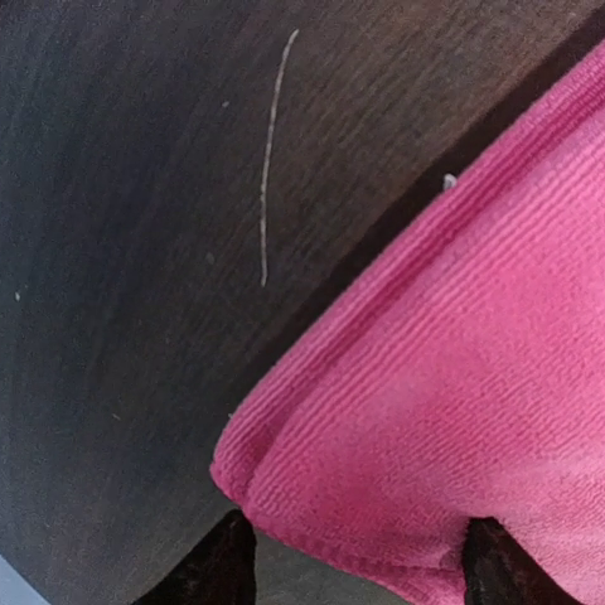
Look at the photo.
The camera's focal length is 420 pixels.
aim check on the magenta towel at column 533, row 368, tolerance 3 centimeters No.
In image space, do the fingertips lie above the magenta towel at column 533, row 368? No.
